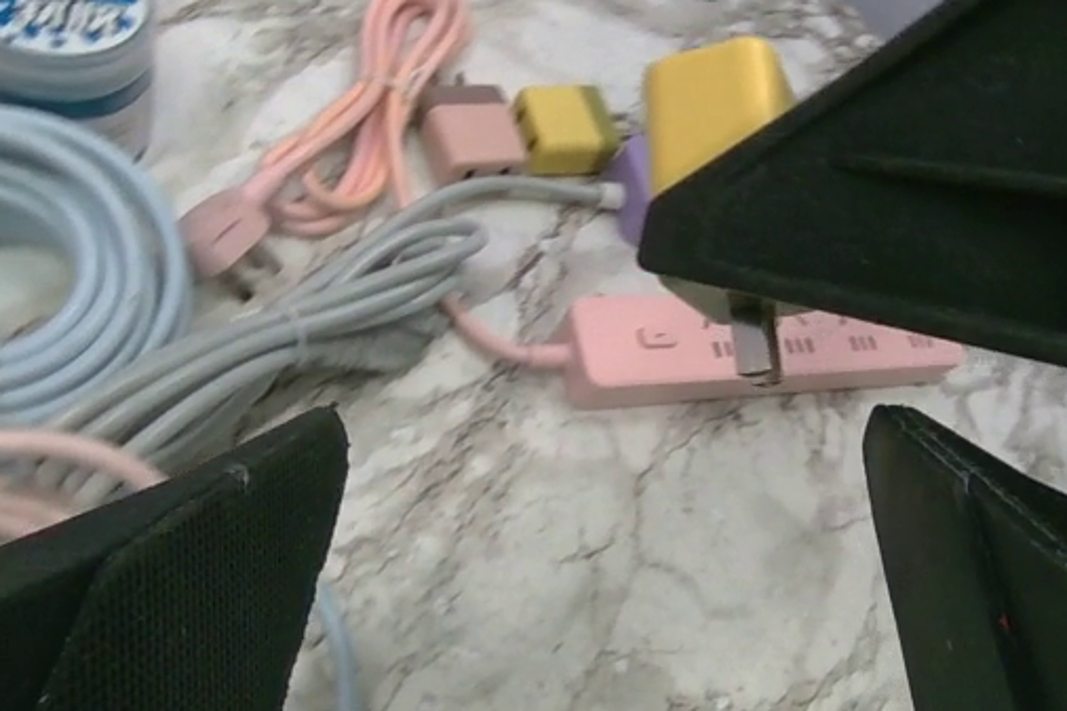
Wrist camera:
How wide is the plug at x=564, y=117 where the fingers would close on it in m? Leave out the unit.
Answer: 0.047
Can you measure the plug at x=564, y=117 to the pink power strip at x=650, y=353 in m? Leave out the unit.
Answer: 0.133
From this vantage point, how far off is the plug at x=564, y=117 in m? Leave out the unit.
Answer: 0.453
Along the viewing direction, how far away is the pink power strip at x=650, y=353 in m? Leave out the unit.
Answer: 0.400
